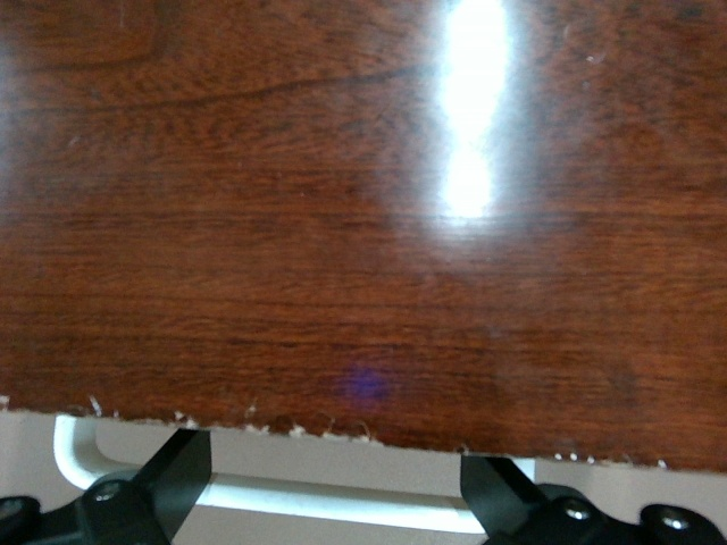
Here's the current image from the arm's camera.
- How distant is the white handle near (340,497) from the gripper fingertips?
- It's 2.0 centimetres.
